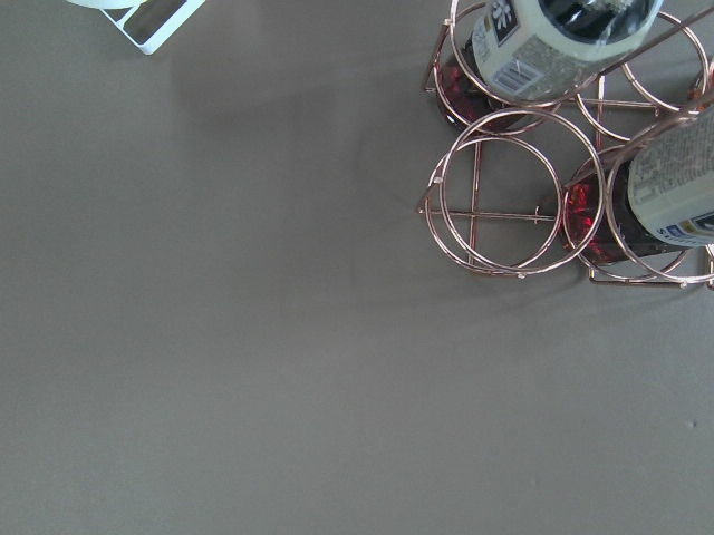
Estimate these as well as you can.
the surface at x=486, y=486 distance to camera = 15.0 inches
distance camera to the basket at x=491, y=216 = 15.1 inches
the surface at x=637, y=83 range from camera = 14.8 inches
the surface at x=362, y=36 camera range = 15.3 inches
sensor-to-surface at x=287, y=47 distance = 15.3 inches
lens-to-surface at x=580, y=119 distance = 15.2 inches
